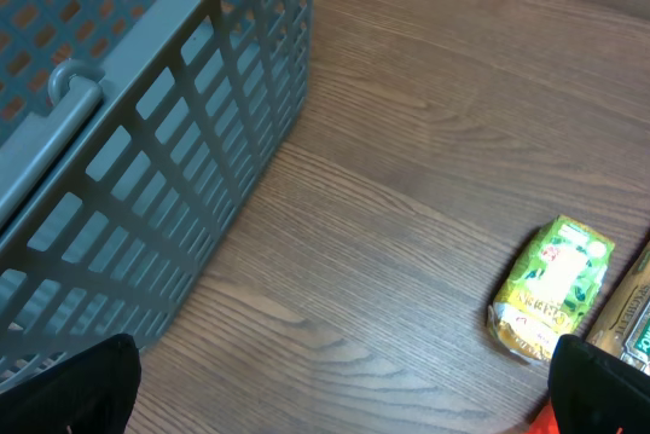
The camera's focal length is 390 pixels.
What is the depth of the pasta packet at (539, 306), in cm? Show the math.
Real size: about 13.6 cm
Opposite edges: (513, 351), (587, 227)
Apparent size = sqrt((587 - 513)^2 + (351 - 227)^2) = 144 px
Depth = focal length * real size / apparent size = 390 * 13.6 / 144 = 36.8 cm
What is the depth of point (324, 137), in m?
0.45
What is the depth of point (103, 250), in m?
0.22
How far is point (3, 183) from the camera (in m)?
0.13
